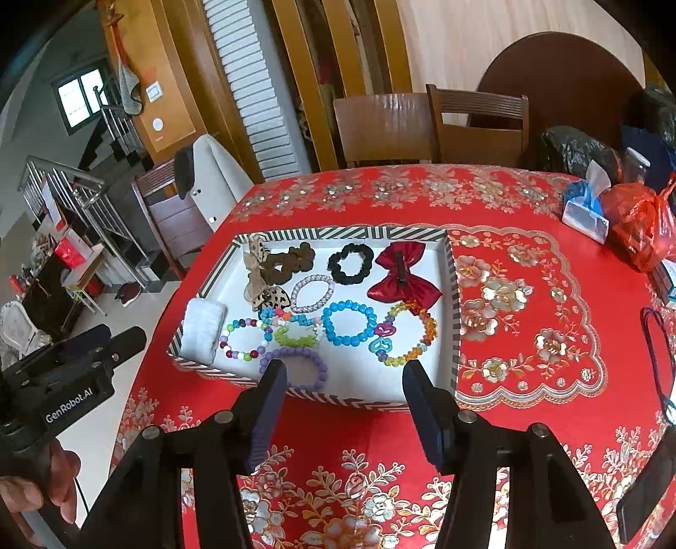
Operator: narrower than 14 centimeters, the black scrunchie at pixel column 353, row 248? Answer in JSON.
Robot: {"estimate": true}
